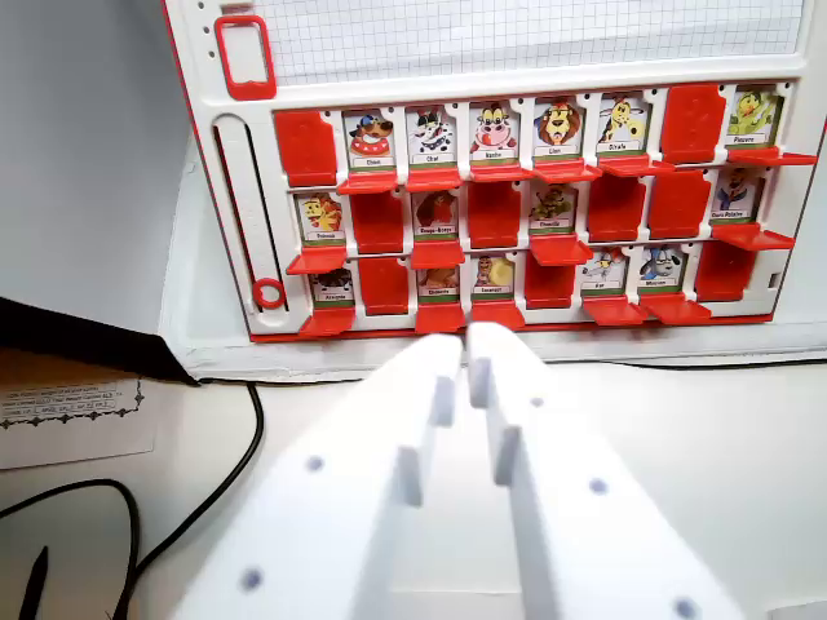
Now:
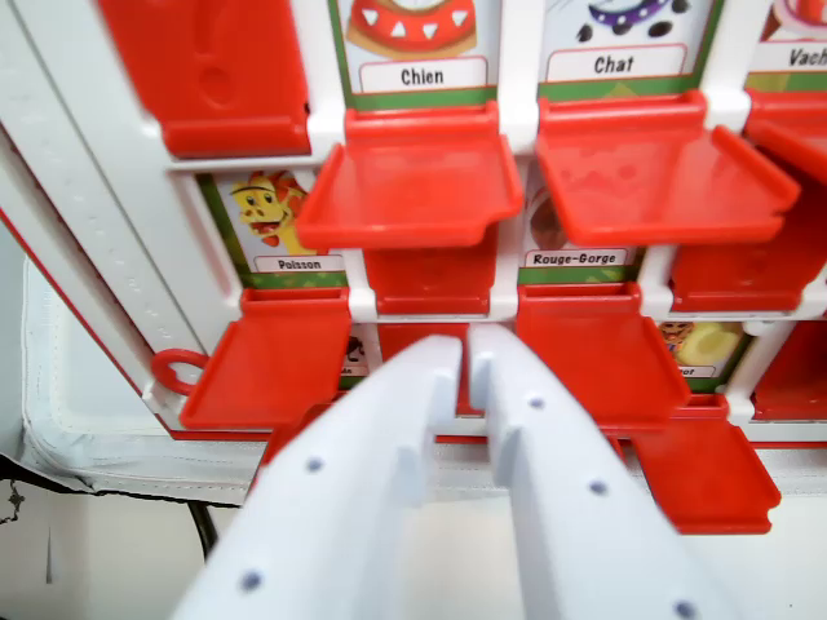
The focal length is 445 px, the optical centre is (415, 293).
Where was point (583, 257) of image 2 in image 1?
[439, 229]
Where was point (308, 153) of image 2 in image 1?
[335, 184]
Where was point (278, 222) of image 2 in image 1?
[319, 216]
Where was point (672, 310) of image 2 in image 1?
[471, 246]
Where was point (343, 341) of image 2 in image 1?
[344, 258]
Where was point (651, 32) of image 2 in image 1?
[441, 149]
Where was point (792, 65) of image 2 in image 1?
[487, 157]
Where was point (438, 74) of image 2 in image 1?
[378, 161]
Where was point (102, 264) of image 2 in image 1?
[248, 232]
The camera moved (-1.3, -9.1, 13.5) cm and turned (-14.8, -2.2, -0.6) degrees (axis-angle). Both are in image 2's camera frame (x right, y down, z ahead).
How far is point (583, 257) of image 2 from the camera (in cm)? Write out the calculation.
Same point in image 1: (439, 229)
Lens distortion: small
With the camera's turn undone = (439, 229) rotated by (14.8, 2.2, 0.6) degrees = (460, 104)
Disparity in y = 104 − 257 = -153 px
Pixels from centre = 104 − 293 = -189 px
Depth = (focal length × move down − pixels from centre × move ahead) / disparity = (445 × (-9.1) − (-189) × 13.5) / (-153) = (-4049.5 − (-2551.5)) / (-153) = -1498 / (-153) = 9.8 cm
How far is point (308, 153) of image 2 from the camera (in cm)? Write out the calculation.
Same point in image 1: (335, 184)
Lens distortion: small
With the camera's turn undone = (335, 184) rotated by (14.8, 2.2, 0.6) degrees = (347, 51)
Disparity in y = 51 − 153 = -102 px
Pixels from centre = 51 − 293 = -242 px
Depth = (focal length × move down − pixels from centre × move ahead) / disparity = (445 × (-9.1) − (-242) × 13.5) / (-102) = (-4049.5 − (-3267)) / (-102) = -782.5 / (-102) = 7.7 cm
